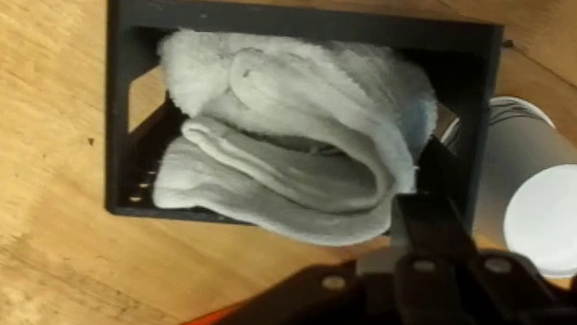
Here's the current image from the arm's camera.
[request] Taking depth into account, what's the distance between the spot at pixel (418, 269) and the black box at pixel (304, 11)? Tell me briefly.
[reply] Close to 4.6 inches.
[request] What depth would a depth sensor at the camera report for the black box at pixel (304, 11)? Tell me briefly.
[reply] It's about 8.5 inches away.
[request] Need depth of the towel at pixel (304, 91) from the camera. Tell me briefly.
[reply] About 8.9 inches from the camera.
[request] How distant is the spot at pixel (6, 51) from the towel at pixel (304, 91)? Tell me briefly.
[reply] ~8.0 inches
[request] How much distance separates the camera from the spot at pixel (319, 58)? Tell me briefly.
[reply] Looks like 8.9 inches.
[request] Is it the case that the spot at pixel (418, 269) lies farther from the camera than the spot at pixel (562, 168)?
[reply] No.
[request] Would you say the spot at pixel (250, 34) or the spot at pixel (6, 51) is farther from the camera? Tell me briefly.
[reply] The spot at pixel (6, 51) is more distant.
